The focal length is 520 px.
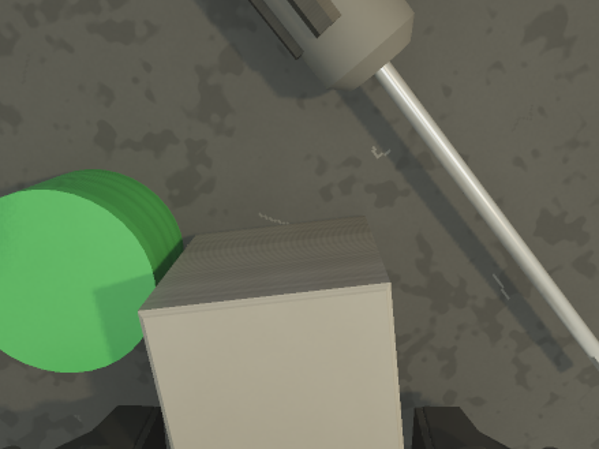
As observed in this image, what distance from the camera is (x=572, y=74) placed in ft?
0.33

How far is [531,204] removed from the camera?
0.11 m

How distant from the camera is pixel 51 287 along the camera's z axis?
91mm

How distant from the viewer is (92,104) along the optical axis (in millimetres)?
103

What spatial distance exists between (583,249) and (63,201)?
0.10 m

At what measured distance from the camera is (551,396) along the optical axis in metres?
0.12

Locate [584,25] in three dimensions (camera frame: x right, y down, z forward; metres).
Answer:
(0.054, -0.038, 0.097)

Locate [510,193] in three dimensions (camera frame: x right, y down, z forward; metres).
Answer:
(0.044, -0.006, 0.105)

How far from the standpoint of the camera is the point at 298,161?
0.345 ft

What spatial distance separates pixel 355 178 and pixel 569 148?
4.4 cm

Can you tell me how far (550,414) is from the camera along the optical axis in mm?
119

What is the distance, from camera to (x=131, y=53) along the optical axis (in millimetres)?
101
